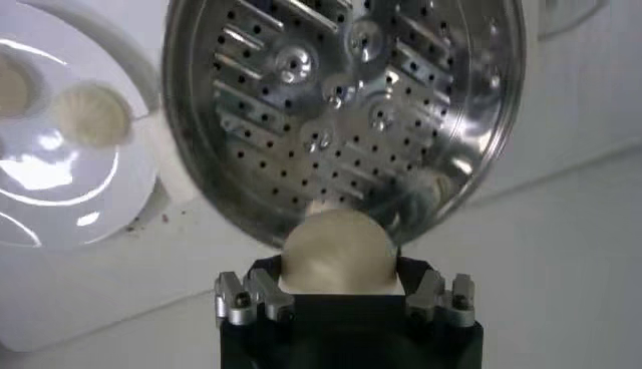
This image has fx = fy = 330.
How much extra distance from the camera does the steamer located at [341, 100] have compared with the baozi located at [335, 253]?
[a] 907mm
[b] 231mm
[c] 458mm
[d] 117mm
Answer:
d
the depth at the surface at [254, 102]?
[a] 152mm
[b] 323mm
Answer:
b
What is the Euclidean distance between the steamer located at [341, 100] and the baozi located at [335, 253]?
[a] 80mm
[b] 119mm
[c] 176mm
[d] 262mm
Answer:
c
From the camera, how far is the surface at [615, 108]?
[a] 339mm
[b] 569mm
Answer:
b
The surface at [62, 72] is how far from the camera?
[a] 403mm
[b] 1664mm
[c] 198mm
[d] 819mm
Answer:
a
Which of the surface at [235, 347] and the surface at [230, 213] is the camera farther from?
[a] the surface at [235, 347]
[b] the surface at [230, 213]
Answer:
b
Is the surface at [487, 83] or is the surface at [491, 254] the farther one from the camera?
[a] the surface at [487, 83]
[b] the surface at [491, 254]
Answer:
b
